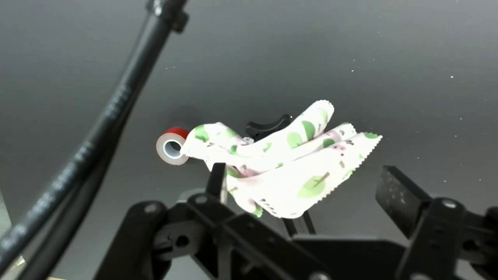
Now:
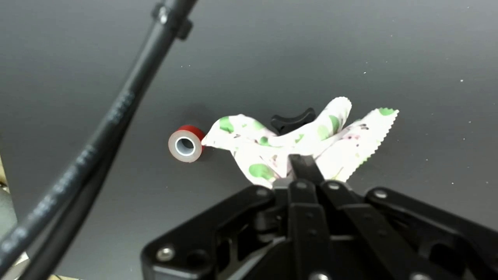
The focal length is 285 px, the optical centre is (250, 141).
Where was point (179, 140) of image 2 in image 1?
[168, 143]
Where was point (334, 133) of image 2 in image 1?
[308, 139]
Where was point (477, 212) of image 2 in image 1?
[471, 210]
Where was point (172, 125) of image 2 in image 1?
[160, 127]
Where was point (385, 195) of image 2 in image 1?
on the gripper
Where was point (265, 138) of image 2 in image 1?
[235, 147]
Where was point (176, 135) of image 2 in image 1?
[164, 138]
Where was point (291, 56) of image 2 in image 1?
[277, 56]
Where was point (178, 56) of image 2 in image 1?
[163, 58]
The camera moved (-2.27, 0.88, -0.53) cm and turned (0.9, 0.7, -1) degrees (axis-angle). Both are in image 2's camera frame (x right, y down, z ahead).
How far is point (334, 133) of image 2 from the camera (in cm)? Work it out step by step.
Same point in image 1: (308, 139)
Lens distortion: small
With the camera's turn undone = (308, 139) rotated by (-0.9, -0.7, 1) degrees = (304, 144)
Parallax in x = 304 - 334 = -30 px
Pixels from centre = 304 - 250 = 54 px
Depth = (focal length * move right - pixels from centre * move ahead) / parallax = (285 * (-2.27) - 54 * (-0.53)) / (-30) = (-646.95 - (-28.62)) / (-30) = -618.33 / (-30) = 20.6 cm
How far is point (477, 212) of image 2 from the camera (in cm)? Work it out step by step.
Same point in image 1: (471, 210)
Lens distortion: small
With the camera's turn undone = (471, 210) rotated by (-0.9, -0.7, 1) degrees = (465, 218)
Parallax in x = 465 - 477 = -12 px
Pixels from centre = 465 - 250 = 215 px
Depth = (focal length * move right - pixels from centre * move ahead) / parallax = (285 * (-2.27) - 215 * (-0.53)) / (-12) = (-646.95 - (-113.95)) / (-12) = -533 / (-12) = 44.4 cm
